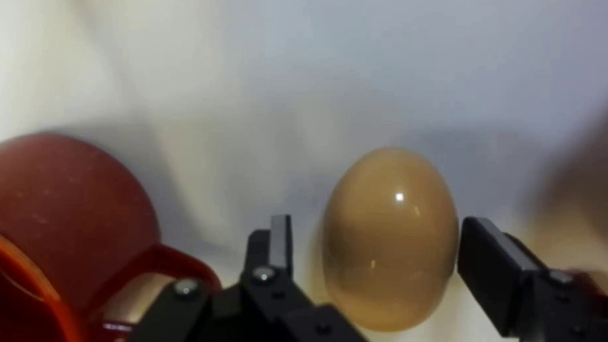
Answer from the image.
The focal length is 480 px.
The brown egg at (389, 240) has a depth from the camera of 16 cm.
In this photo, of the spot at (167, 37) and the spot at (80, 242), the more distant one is the spot at (167, 37).
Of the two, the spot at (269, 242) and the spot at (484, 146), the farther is the spot at (484, 146).
